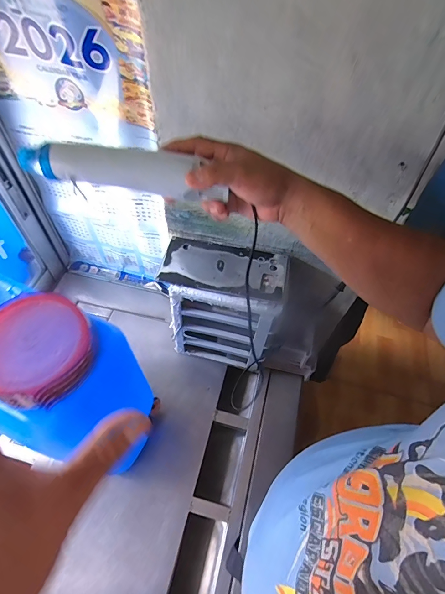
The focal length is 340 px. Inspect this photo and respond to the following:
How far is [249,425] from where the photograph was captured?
0.734m

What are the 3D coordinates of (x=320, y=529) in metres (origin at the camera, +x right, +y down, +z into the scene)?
(0.087, 0.205, 0.295)

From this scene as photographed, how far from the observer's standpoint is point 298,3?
1.258 ft

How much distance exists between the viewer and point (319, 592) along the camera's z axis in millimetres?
262

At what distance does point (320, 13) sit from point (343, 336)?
2.967 ft

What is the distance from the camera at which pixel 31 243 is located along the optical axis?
2.770 ft

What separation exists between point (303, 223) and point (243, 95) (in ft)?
0.767

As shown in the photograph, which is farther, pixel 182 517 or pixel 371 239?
pixel 182 517

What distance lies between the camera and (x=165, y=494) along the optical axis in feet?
2.153

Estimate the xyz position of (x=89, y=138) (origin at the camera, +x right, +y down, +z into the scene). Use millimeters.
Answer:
(-248, -295, 623)

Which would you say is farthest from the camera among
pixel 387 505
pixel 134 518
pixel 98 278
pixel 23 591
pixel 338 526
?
pixel 98 278

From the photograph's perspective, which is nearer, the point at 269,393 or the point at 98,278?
the point at 269,393

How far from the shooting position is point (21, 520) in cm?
15.7

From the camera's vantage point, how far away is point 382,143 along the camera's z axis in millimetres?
477

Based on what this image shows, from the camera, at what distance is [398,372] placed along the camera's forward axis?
150.4 centimetres

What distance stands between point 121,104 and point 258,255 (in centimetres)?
35.7

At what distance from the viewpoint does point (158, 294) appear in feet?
3.046

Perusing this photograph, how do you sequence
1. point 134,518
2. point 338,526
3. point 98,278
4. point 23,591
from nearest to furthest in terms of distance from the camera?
point 23,591 < point 338,526 < point 134,518 < point 98,278

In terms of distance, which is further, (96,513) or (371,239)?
(96,513)

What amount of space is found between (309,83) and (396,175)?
0.194m

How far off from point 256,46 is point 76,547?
2.804 ft

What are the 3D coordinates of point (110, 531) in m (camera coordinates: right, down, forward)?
(-0.209, 0.437, 0.625)

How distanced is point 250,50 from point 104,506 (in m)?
0.800
